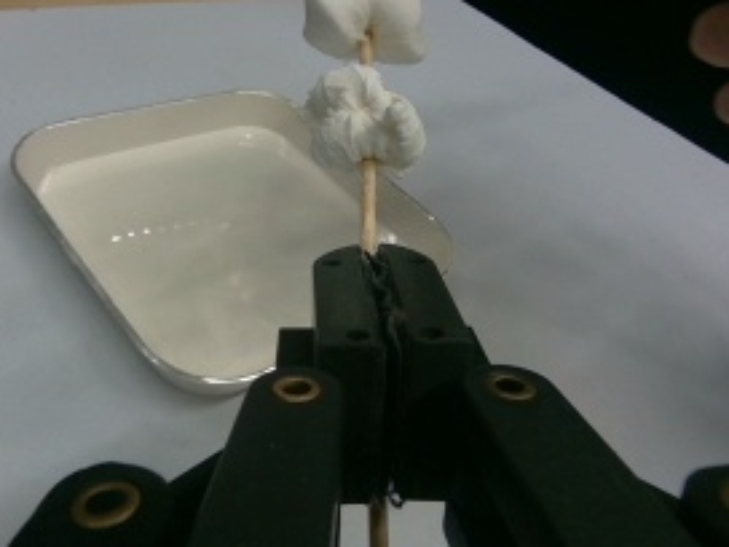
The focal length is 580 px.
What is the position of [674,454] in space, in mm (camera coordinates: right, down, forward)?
(125, 73, 245)

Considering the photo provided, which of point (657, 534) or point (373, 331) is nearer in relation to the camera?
point (657, 534)

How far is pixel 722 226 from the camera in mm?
402

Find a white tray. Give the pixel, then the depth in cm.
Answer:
[148, 207], 24.6 cm

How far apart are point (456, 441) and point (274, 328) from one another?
0.153m

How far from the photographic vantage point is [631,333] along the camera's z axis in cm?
29.2

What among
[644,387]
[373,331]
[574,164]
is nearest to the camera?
[373,331]

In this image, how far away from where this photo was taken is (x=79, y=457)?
0.547 feet

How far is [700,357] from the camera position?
0.296 metres

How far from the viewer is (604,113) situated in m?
0.483

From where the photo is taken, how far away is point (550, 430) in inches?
2.62

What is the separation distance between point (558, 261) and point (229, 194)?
0.175 m

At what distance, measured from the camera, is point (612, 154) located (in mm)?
432

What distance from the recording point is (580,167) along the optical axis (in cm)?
40.1

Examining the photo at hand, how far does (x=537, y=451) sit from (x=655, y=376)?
0.797ft

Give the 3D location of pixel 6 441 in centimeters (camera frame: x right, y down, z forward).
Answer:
(-10.6, 5.0, 16.3)

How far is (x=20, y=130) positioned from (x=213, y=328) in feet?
0.472

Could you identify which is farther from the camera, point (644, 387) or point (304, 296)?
point (644, 387)

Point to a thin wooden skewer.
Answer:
(365,207)
